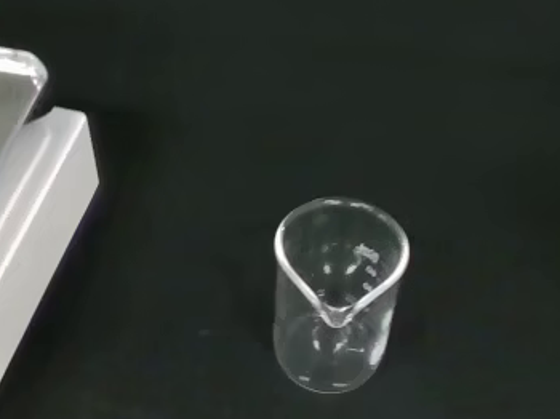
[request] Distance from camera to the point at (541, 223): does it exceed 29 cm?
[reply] Yes
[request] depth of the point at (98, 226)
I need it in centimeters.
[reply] 48.3 cm
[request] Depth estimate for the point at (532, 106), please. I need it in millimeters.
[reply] 551 mm
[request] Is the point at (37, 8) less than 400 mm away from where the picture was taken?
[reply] No
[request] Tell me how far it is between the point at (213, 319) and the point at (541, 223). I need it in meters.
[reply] 0.176 m
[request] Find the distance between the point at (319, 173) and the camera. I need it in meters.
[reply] 0.511 m
